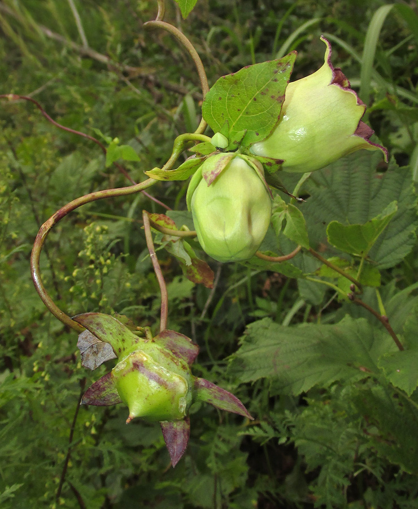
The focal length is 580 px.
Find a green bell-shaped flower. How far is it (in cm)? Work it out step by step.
Pixel: (318, 123)
Endpoints: (282, 168), (348, 82)
Apparent size = sqrt((348 - 282)^2 + (168 - 82)^2) = 108 px
Real size: about 2.4 cm
Distance = focal length * real size / apparent size = 580 * 2.4 / 108 = 12.9 cm
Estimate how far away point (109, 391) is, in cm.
14.0
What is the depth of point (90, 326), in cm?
13.4
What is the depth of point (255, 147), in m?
0.133
